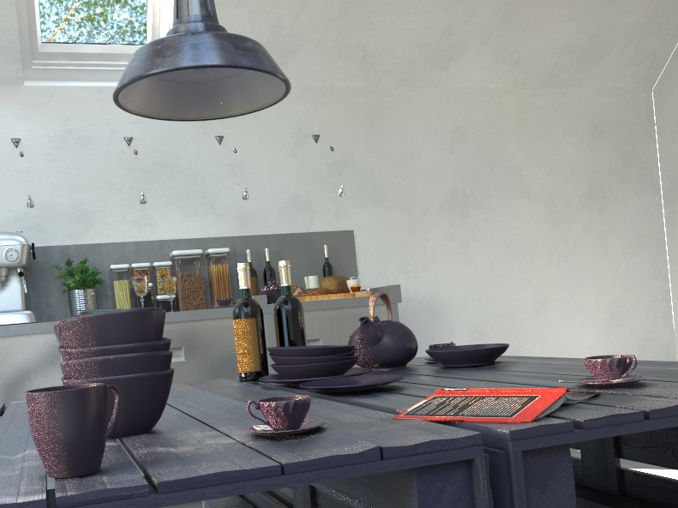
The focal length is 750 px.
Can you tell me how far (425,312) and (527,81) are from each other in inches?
67.6

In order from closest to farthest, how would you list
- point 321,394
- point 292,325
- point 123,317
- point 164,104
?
point 123,317 < point 321,394 < point 164,104 < point 292,325

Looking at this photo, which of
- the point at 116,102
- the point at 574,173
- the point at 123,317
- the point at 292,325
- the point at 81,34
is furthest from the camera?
the point at 574,173

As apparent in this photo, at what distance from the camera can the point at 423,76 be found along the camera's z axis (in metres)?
4.93

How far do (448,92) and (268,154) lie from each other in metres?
1.32

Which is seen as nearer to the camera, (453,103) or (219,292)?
(219,292)

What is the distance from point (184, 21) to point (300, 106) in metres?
2.88

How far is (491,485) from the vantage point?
40.5 inches

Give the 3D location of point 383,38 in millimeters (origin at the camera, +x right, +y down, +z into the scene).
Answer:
(272, -1271, 4658)

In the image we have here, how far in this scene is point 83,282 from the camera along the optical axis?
3.84 m

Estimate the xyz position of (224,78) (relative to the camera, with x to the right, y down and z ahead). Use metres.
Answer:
(-0.30, -0.46, 2.00)

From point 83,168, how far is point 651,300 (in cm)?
395

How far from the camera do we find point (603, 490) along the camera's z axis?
6.36ft

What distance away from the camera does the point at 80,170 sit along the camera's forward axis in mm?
4125

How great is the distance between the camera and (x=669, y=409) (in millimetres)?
1097

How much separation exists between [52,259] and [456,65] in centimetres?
278

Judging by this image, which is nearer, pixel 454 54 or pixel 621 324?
pixel 454 54

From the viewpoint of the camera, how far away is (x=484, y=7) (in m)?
4.75

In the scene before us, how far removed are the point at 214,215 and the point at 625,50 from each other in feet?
9.92

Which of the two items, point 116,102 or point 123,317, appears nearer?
point 123,317

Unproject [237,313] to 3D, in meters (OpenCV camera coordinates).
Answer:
(-0.29, 0.17, 2.14)

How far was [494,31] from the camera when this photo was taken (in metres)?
4.89

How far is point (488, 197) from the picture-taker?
509 cm
